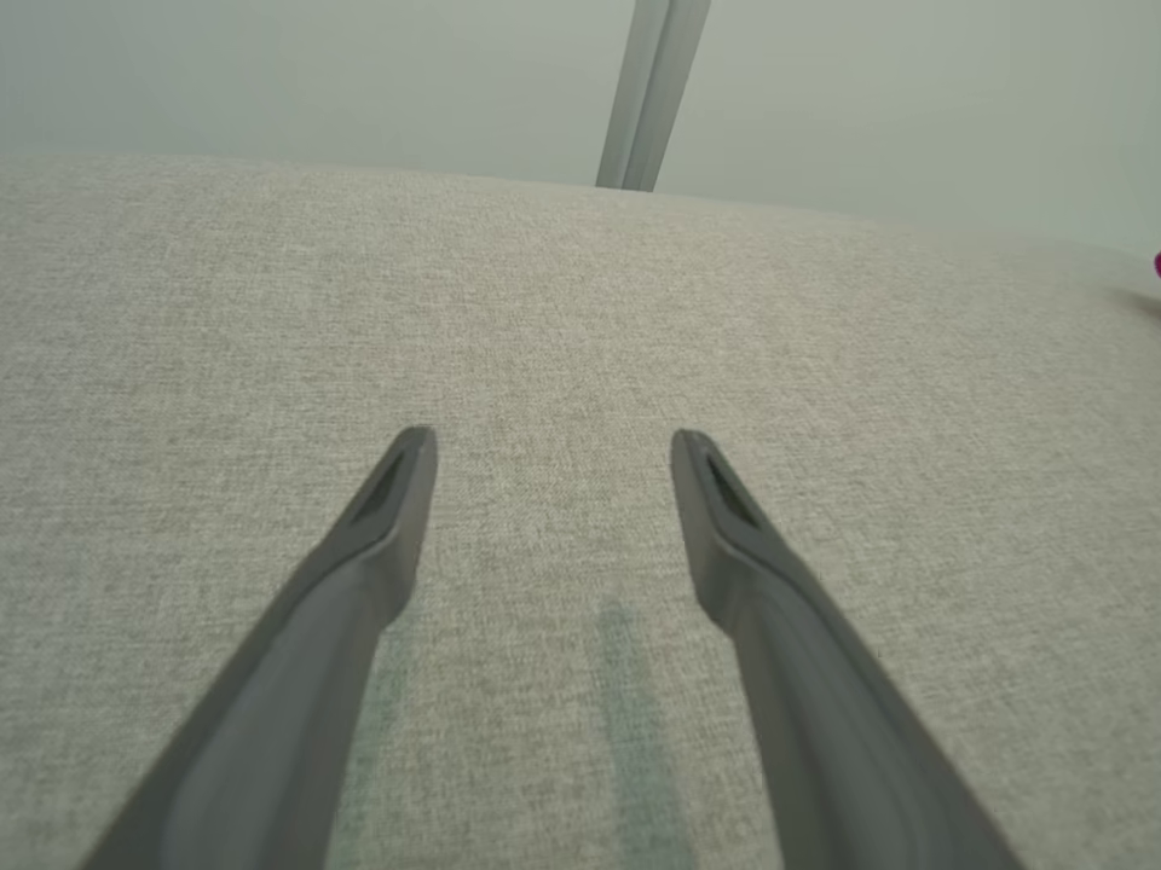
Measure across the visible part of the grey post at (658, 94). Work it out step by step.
Actual size ≈ 6.9 cm
Endpoints: (617, 84), (681, 100)
Apparent size = √((681 − 617)² + (100 − 84)²) = 66 px
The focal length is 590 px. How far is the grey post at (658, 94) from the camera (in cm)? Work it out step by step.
Distance from the camera = focal length × actual size / apparent size = 590 × 6.9 / 66 = 61.7 cm
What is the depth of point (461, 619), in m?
0.12
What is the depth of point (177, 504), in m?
0.13
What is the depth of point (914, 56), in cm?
60.5
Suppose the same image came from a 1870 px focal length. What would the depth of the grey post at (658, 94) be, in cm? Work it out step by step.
Distance from the camera = focal length × actual size / apparent size = 1870 × 6.9 / 66 = 195.5 cm
